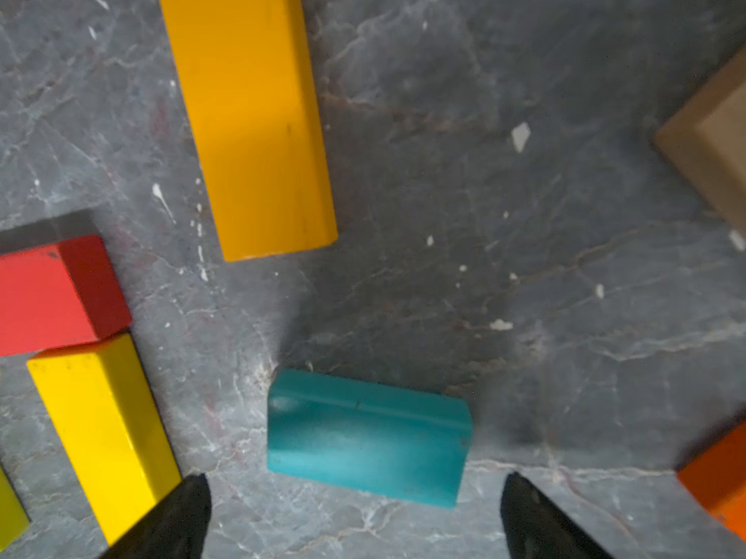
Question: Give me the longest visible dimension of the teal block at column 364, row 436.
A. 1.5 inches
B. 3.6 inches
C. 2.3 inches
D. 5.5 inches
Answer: C.

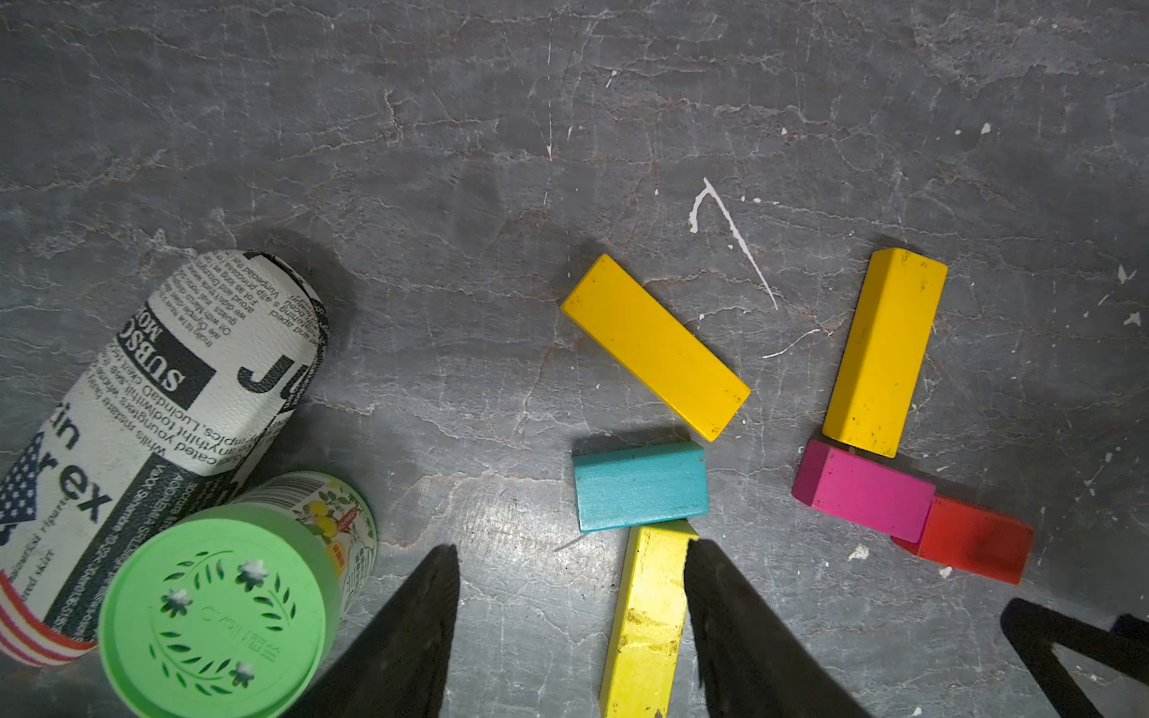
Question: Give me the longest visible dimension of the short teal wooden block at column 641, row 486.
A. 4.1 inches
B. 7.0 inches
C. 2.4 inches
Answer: C.

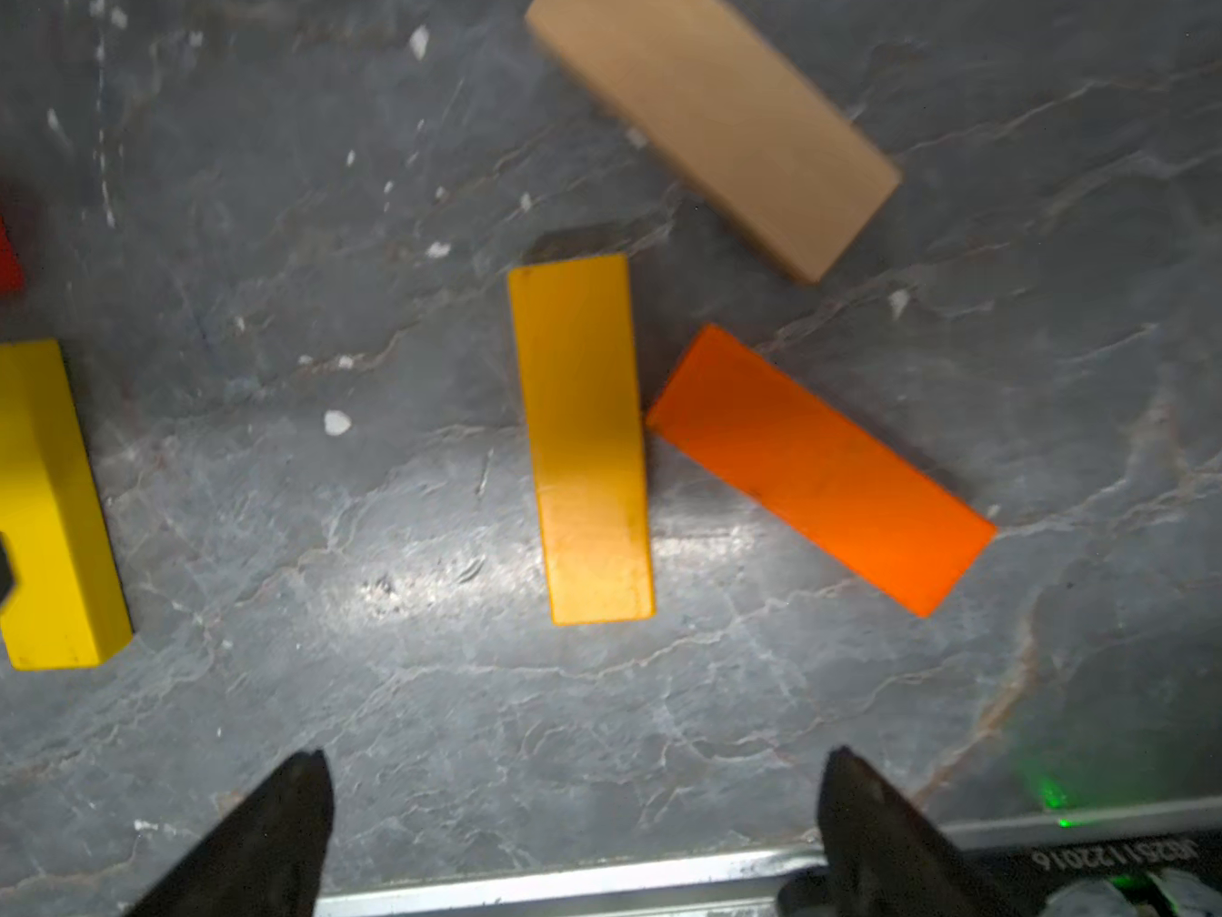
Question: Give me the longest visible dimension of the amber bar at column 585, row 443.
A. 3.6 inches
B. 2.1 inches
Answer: A.

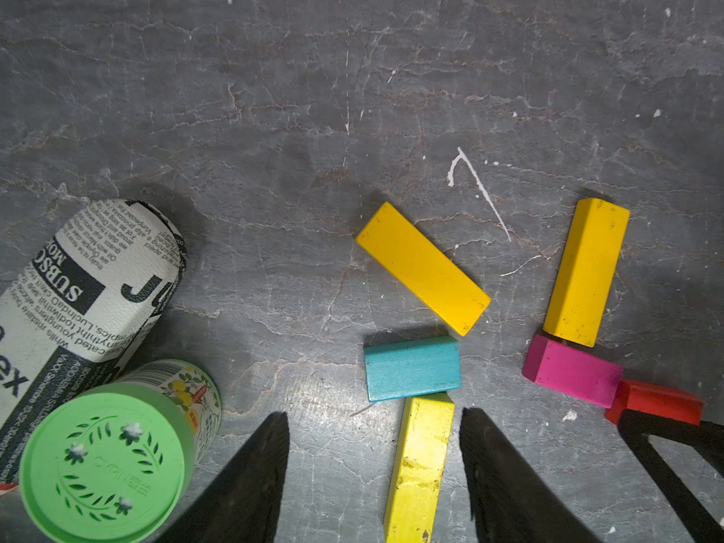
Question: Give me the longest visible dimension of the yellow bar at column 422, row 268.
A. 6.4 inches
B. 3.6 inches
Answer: B.

